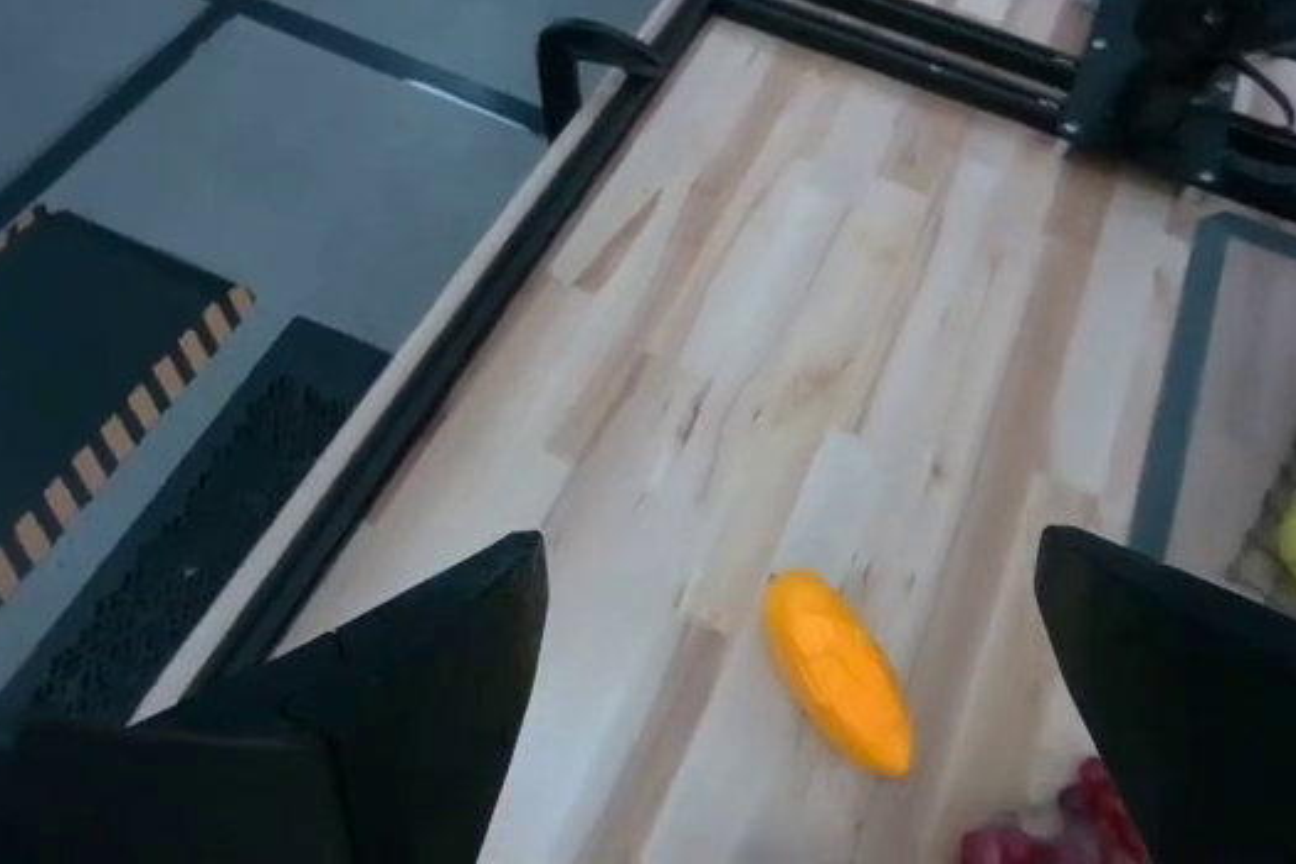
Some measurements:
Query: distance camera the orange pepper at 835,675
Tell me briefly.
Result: The orange pepper at 835,675 appears at a camera distance of 15.9 in.
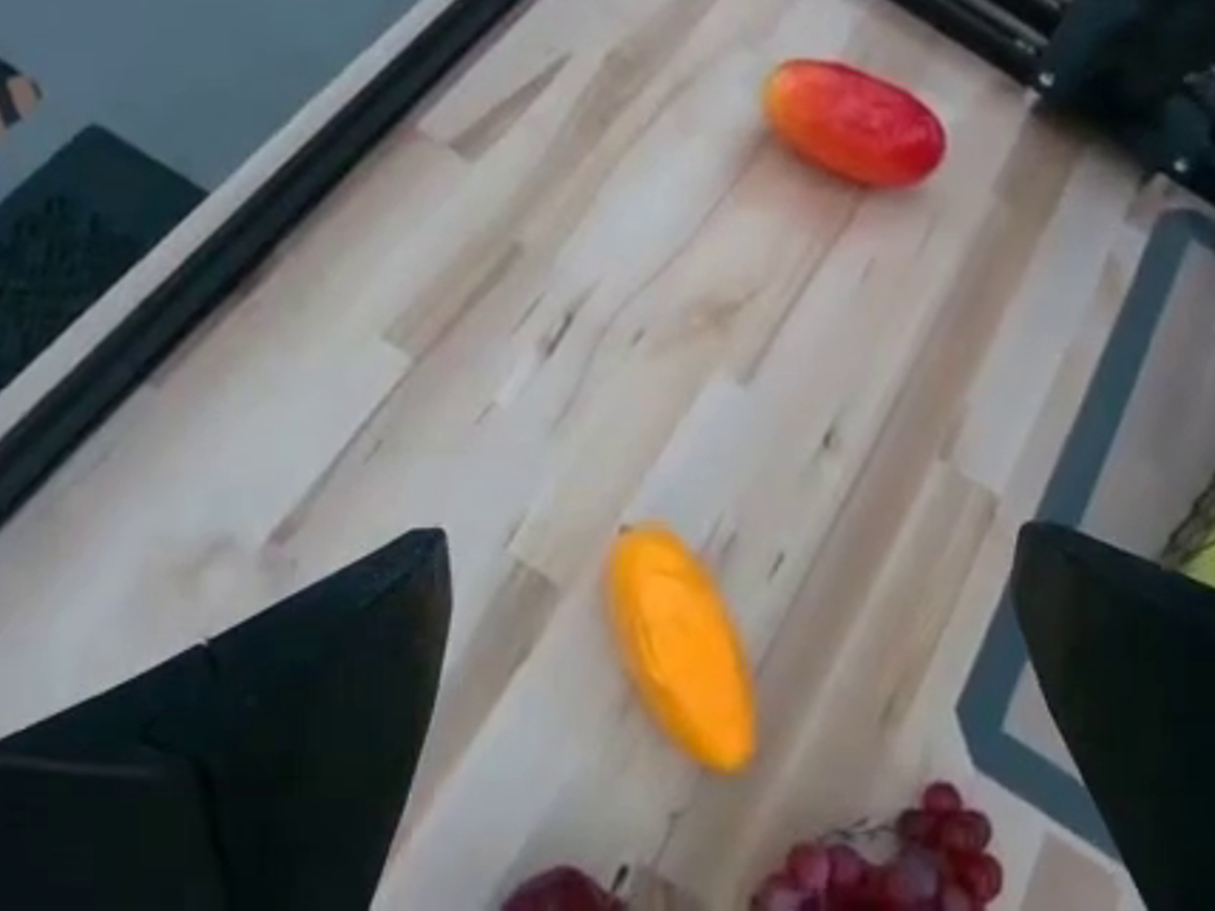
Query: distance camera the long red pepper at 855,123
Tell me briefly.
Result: The long red pepper at 855,123 appears at a camera distance of 21.2 in.
